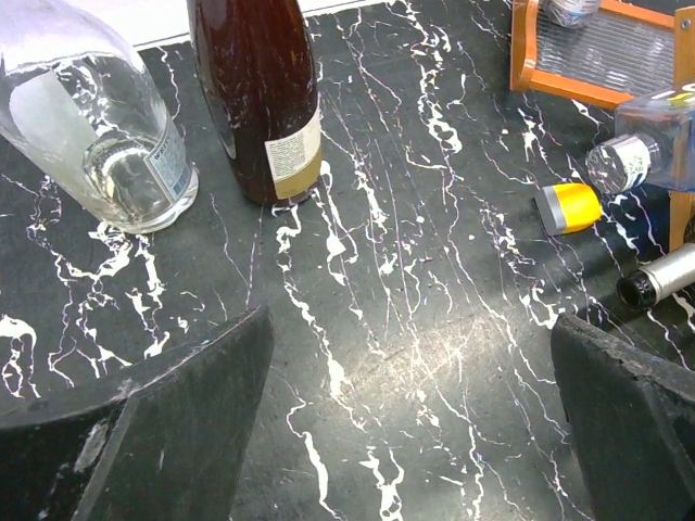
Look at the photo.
(1) If one arm comes in from the left edge of the photo and another from the right, which arm is nearer to the silver-necked wine bottle seen at (681,266), left or right?
Solution: right
(2) A robot must accept the correct claim about distance to the camera. Which does it accept: the yellow cap seen at (569,206) is nearer or the dark red bottle seen at (257,98) is nearer?
Solution: the dark red bottle is nearer
(3) If this photo were rotated 90 degrees clockwise, would the dark red bottle seen at (257,98) be below or above the silver-necked wine bottle seen at (681,266)?
Solution: above
(4) After a horizontal flip of the picture, which one should I tell a viewer is the rightmost, the yellow cap seen at (569,206) or the dark red bottle seen at (257,98)?
Solution: the dark red bottle
